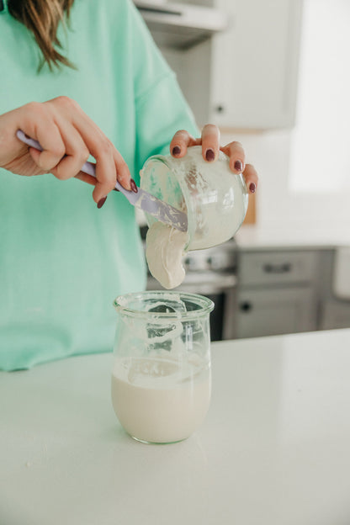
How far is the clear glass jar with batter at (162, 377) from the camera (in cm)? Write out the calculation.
Endpoints: (164, 290), (159, 444)
Real size ≈ 16.4 cm
Size in pixels = √((164 − 159)² + (444 − 290)²) = 154 px
Focal length ≈ 490 px
Depth = focal length × real size ÷ size in pixels = 490 × 16.4 ÷ 154 = 52.2 cm
